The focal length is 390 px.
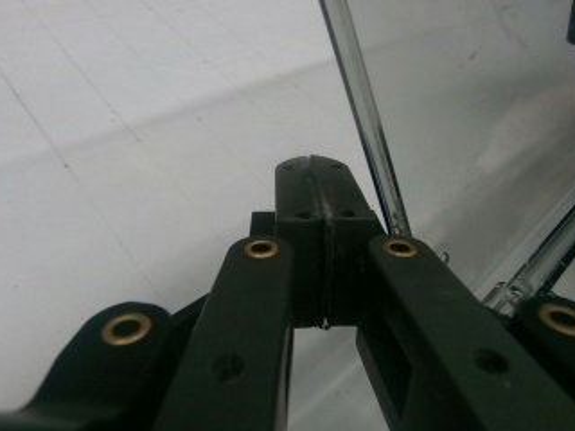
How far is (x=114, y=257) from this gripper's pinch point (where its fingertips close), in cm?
7.3

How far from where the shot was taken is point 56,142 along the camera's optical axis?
0.529ft

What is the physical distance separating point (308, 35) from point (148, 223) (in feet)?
0.57

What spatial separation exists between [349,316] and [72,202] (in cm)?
11.5

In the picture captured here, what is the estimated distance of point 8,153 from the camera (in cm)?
15.4

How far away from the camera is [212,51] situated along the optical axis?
0.22 m

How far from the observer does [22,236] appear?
0.438 feet

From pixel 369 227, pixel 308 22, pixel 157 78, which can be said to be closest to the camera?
pixel 369 227

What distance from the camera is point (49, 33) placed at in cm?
20.7

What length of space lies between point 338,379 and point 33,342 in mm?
92

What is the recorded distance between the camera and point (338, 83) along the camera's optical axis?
0.737 feet

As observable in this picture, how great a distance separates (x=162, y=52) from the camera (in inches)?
8.39

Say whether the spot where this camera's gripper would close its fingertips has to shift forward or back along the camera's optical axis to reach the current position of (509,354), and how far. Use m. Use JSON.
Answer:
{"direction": "back", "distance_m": 0.057}

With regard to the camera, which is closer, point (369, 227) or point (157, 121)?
point (369, 227)

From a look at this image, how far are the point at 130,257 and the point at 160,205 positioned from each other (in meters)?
0.03

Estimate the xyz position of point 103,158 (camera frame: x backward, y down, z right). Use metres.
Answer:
(-0.160, -0.023, -0.076)

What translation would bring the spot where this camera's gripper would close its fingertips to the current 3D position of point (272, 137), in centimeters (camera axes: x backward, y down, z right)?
(-7.9, -3.3, -1.2)

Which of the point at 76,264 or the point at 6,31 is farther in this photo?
the point at 6,31

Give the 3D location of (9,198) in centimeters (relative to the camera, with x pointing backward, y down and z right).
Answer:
(-14.1, -0.6, -10.1)

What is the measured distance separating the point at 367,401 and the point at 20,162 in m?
0.15

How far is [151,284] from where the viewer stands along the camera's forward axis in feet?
0.43

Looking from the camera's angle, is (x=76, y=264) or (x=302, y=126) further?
(x=302, y=126)

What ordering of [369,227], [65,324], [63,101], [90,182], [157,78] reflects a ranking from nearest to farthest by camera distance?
[369,227]
[65,324]
[90,182]
[63,101]
[157,78]

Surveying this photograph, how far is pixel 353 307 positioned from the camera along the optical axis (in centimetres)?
8.5

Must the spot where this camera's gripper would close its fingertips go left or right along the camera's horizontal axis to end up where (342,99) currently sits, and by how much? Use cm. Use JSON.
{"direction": "right", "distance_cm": 2.5}

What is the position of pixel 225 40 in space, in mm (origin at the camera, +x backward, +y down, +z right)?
(-232, -104, -37)

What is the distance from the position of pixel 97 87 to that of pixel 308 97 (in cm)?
10.5
